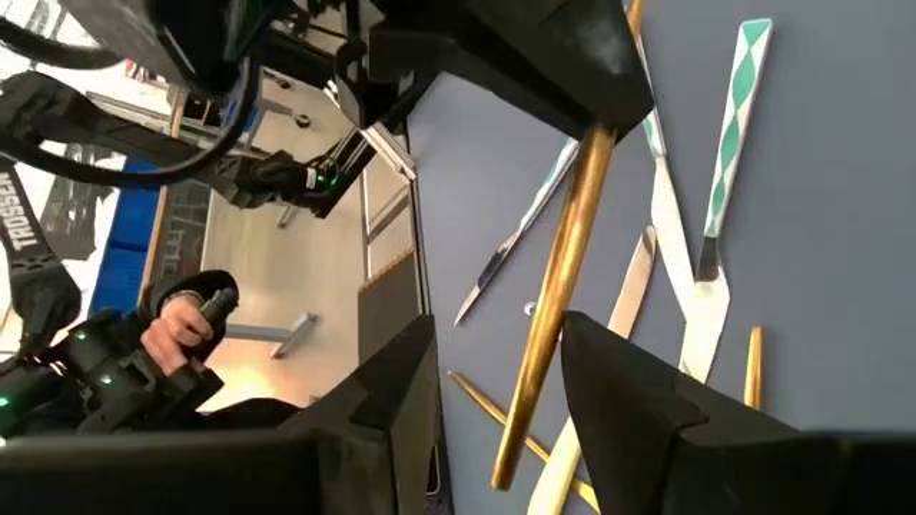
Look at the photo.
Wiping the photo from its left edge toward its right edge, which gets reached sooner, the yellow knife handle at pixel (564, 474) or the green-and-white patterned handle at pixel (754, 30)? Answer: The yellow knife handle
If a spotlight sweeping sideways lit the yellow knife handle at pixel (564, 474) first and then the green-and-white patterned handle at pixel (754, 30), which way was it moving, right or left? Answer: Right
